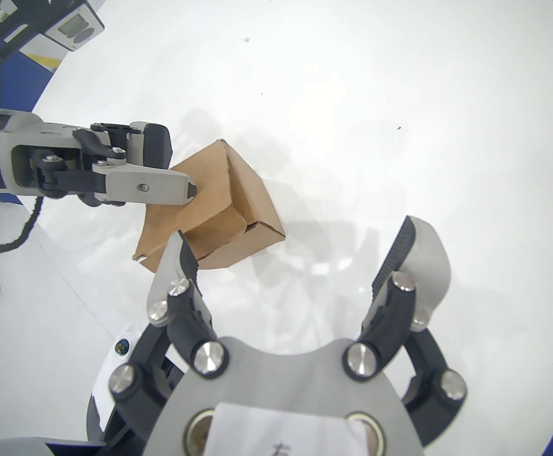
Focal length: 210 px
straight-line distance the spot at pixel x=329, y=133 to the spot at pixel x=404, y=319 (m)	0.214
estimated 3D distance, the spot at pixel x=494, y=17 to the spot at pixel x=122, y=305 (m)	0.581
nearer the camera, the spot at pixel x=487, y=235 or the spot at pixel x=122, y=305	spot at pixel x=487, y=235
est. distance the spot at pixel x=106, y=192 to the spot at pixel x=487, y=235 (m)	0.297
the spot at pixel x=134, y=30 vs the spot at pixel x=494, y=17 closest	spot at pixel x=494, y=17
